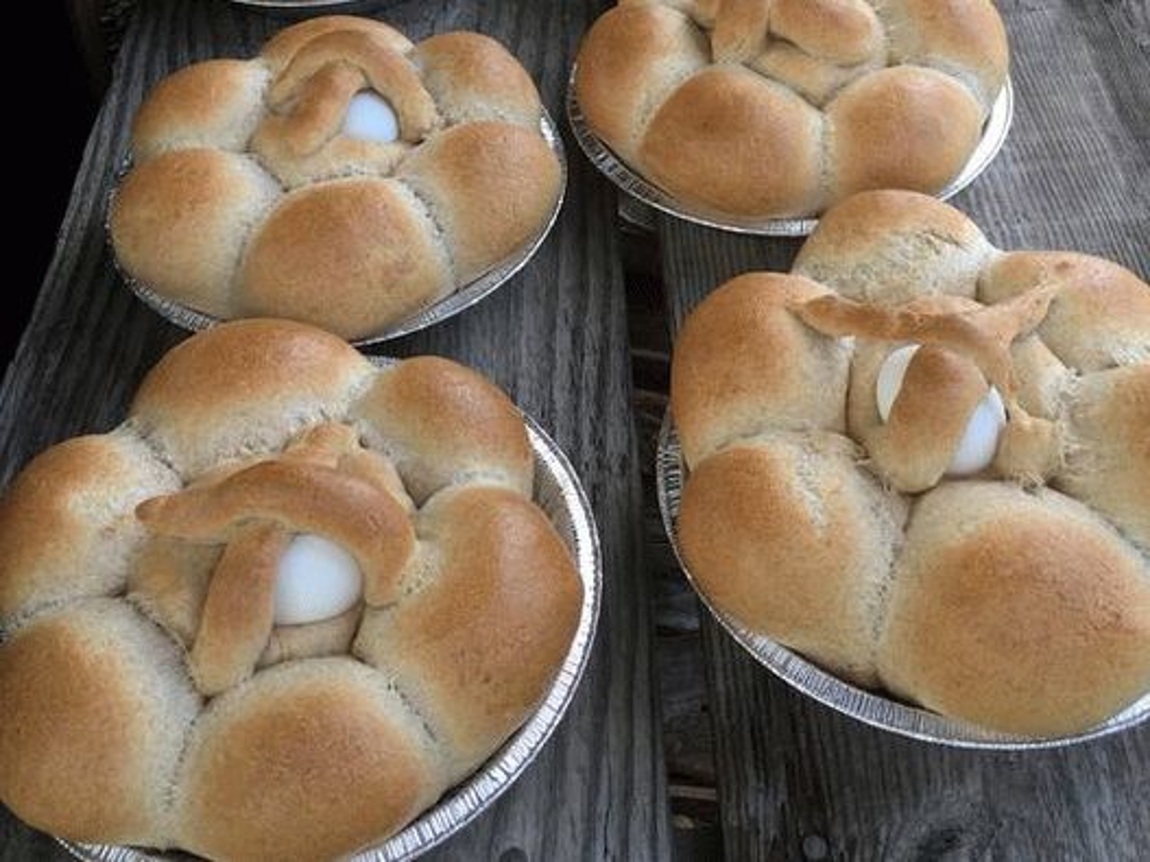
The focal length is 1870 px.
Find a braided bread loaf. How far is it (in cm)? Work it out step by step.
Position in the image: (337, 177)
Edges: (110, 221), (546, 142)
Apparent span = sqrt((546 - 110)**2 + (221 - 142)**2) = 443 px
True span ~ 21.2 cm
Depth = focal length * true span / apparent span = 1870 * 21.2 / 443 = 89.5 cm
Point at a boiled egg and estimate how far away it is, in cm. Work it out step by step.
Position in the image: (976, 426)
Edges: (882, 367), (996, 450)
Apparent span = sqrt((996 - 882)**2 + (450 - 367)**2) = 141 px
True span ~ 5.7 cm
Depth = focal length * true span / apparent span = 1870 * 5.7 / 141 = 75.6 cm
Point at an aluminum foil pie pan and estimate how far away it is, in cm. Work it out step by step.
Position in the image: (415, 319)
Edges: (153, 310), (546, 236)
Apparent span = sqrt((546 - 153)**2 + (310 - 236)**2) = 400 px
True span ~ 19.2 cm
Depth = focal length * true span / apparent span = 1870 * 19.2 / 400 = 89.8 cm
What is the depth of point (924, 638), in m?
0.73
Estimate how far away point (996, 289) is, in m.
0.82
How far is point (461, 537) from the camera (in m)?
0.75
